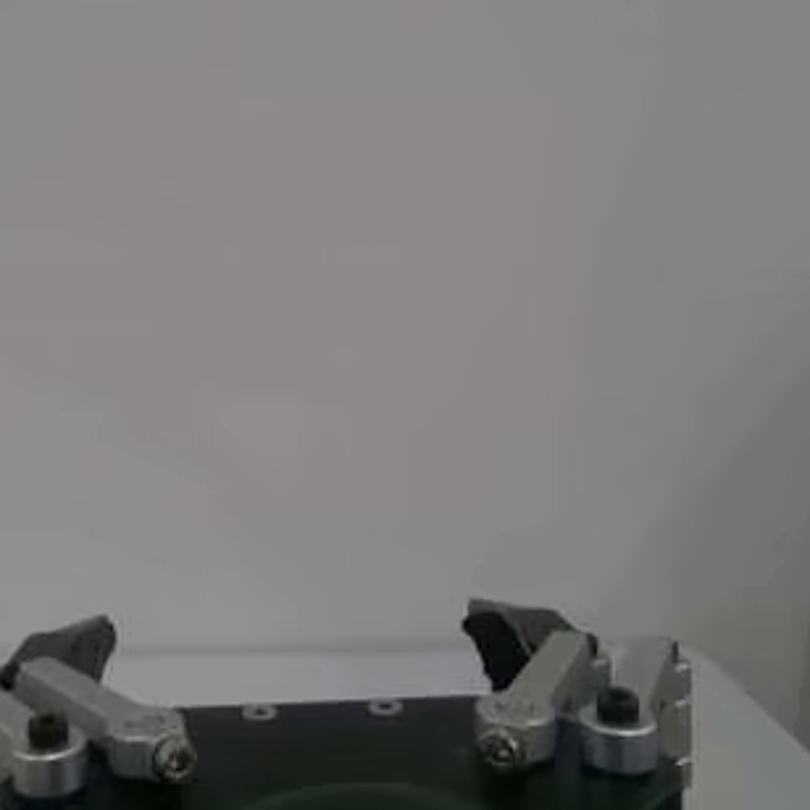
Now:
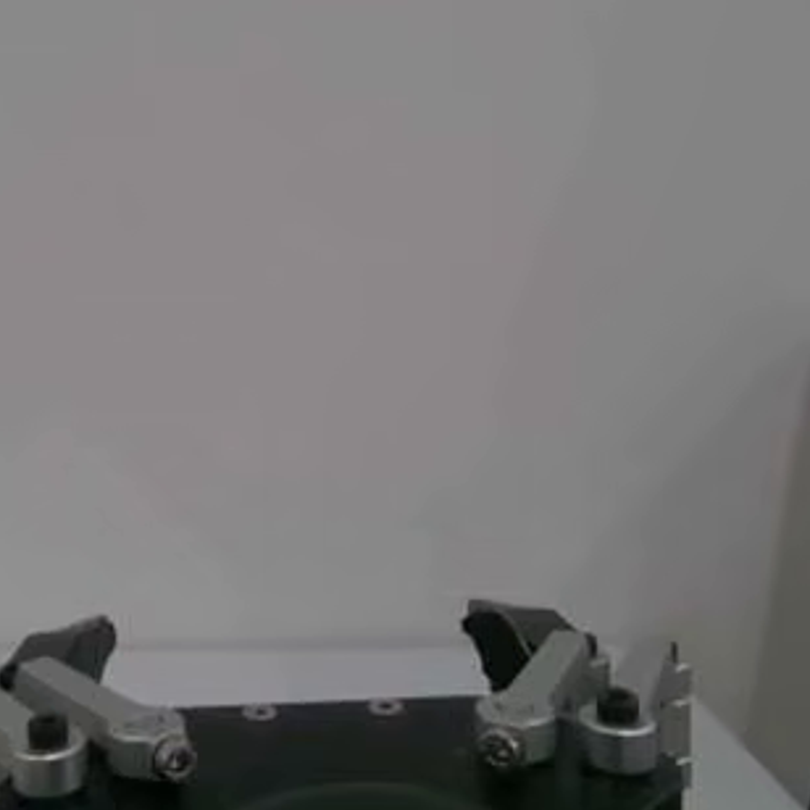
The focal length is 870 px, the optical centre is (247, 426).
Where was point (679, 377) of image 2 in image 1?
[722, 375]
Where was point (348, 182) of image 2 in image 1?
[386, 188]
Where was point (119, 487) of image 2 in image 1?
[162, 494]
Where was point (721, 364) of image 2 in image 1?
[764, 361]
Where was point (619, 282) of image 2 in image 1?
[659, 282]
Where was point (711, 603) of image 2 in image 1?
[758, 602]
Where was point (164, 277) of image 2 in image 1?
[204, 285]
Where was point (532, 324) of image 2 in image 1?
[572, 325]
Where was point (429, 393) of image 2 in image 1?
[470, 395]
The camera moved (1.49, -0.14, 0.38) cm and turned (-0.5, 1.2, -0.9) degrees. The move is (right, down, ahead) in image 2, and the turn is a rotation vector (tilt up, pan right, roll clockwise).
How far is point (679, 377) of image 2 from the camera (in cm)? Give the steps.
Match in image 1: (722, 375)
Lens distortion: small
With the camera's turn undone = (722, 375) rotated by (0.5, -1.2, 0.9) degrees = (700, 375)
Parallax in x = 700 − 679 = 21 px
Pixels from centre = 700 − 247 = 453 px
Depth = (focal length × move right − pixels from centre × move ahead) / parallax = (870 × 1.49 − 453 × 0.38) / 21 = (1296.3 − 172.14) / 21 = 1124.16 / 21 = 53.5 cm
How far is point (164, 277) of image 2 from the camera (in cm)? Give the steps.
Match in image 1: (204, 285)
Lens distortion: small
With the camera's turn undone = (204, 285) rotated by (0.5, -1.2, 0.9) degrees = (188, 276)
Parallax in x = 188 − 164 = 24 px
Pixels from centre = 188 − 247 = -59 px
Depth = (focal length × move right − pixels from centre × move ahead) / parallax = (870 × 1.49 − (-59) × 0.38) / 24 = (1296.3 − (-22.42)) / 24 = 1318.72 / 24 = 54.9 cm
